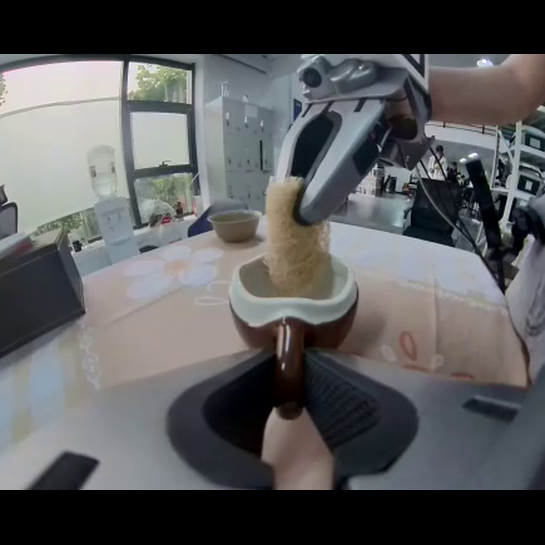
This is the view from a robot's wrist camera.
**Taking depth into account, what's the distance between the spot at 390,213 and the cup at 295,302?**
357.6 cm

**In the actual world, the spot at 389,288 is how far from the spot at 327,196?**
16.9 cm

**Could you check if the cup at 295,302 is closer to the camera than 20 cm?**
yep

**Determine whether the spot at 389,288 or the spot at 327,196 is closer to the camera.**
the spot at 327,196

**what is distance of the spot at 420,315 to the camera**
17.4 cm

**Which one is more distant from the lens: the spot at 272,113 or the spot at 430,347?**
the spot at 272,113

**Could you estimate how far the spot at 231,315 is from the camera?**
19.9 cm

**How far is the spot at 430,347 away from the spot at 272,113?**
297.4 cm

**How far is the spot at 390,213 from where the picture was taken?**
285.3 cm

